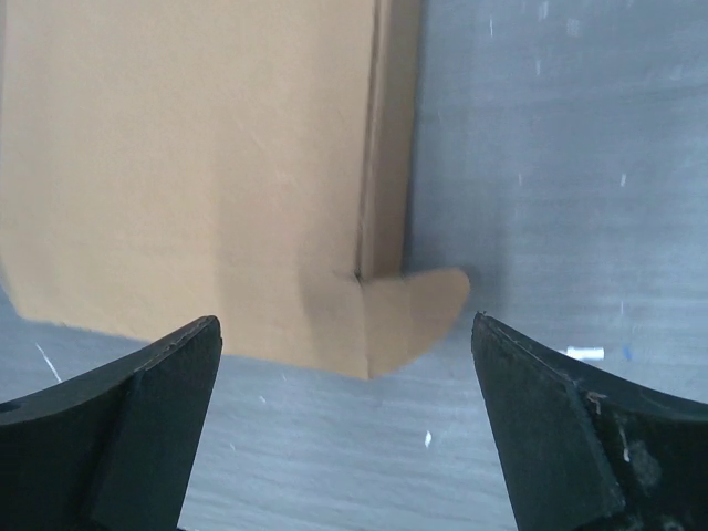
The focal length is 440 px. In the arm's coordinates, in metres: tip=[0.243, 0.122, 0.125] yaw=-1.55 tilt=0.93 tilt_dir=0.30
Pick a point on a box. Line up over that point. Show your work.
Box: at (205, 155)
Spot straight below the gripper: (387, 309)
Offset right in the image ≈ -0.093 m
Offset up in the image ≈ 0.078 m
Image right, in the arm's axes = (cos(yaw), sin(yaw)) = (cos(-1.55), sin(-1.55)) = (0.021, -1.000)
Image up, in the arm's axes = (-sin(yaw), cos(yaw)) = (1.000, 0.021)
Move = offset right × image right + offset up × image up = -0.093 × (0.021, -1.000) + 0.078 × (1.000, 0.021) = (0.076, 0.095) m
Target = tip + move = (0.243, 0.122) + (0.076, 0.095) = (0.319, 0.217) m
Distance to move = √(0.076² + 0.095²) = 0.122 m
Lined up before moving (within 0.02 m)? 0.122 ≥ 0.02, so no
